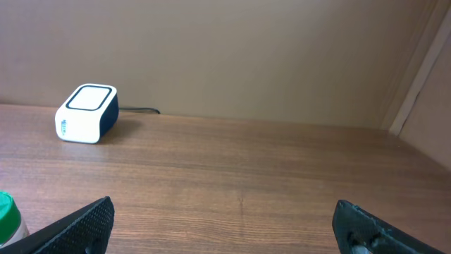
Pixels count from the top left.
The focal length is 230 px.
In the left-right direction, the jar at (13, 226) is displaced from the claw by 19.0 cm to the left.
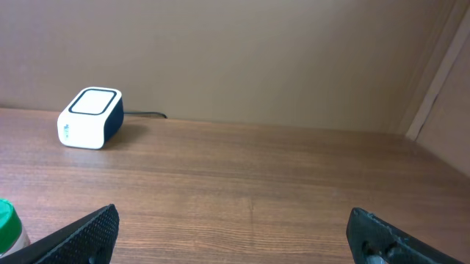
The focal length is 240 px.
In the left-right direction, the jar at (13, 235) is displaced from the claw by 19.0 cm to the left.
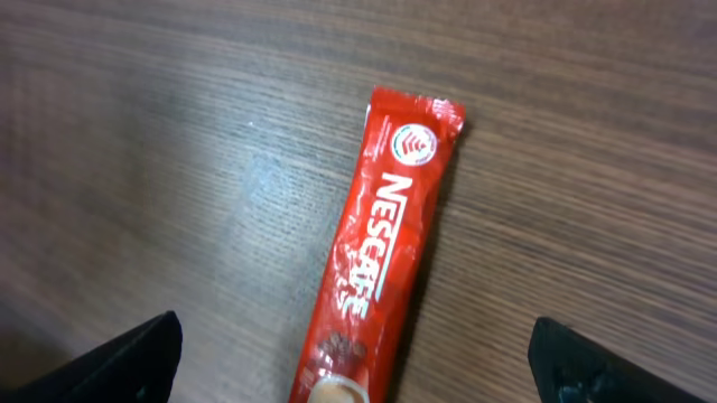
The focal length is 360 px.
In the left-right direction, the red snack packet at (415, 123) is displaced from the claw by 2.1 cm to the right.
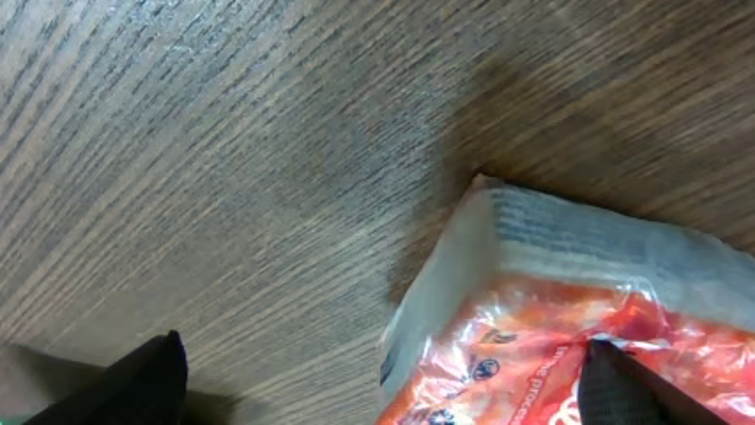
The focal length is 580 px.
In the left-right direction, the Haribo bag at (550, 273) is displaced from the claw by 2.5 cm to the right.
